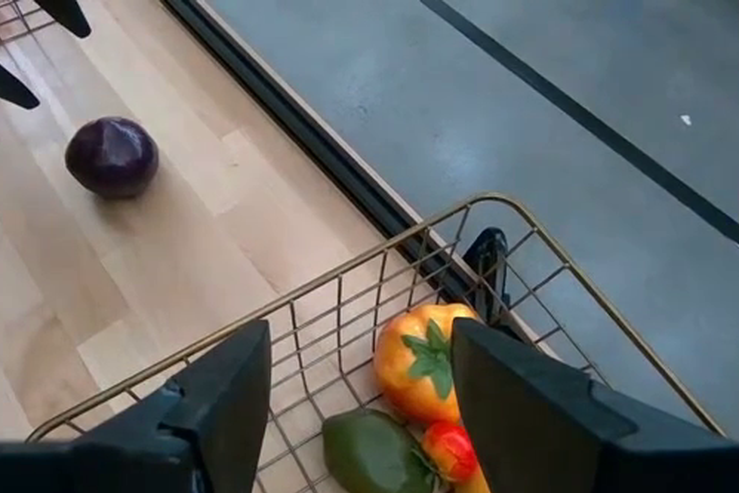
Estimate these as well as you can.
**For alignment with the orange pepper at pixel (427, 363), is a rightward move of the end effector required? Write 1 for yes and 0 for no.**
1

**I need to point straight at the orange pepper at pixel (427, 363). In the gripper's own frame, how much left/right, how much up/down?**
Right by 5.8 centimeters, then down by 10.3 centimeters.

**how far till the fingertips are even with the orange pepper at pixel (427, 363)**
About 16.1 centimeters.

